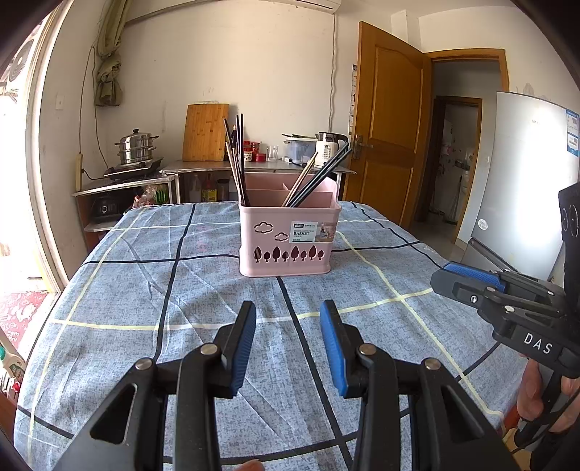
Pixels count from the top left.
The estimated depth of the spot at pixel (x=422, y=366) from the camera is 2.5 inches.
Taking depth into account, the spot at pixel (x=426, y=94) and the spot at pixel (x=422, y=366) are 84.1 inches apart.
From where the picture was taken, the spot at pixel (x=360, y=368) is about 2.8 inches away.
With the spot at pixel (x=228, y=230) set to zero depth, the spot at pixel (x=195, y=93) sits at 30.3 inches.
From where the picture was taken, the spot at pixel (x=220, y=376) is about 2.6 inches away.
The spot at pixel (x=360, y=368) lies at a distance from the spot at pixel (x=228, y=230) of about 16.5 inches.
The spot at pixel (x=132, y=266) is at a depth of 12.3 inches.
